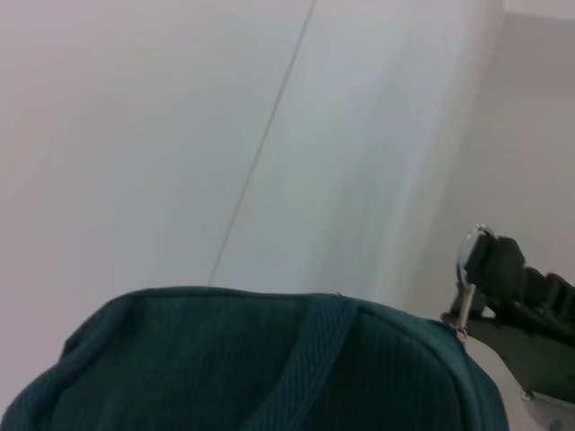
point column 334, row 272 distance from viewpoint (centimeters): 103
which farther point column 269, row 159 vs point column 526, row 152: point column 526, row 152
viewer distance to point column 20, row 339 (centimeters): 46
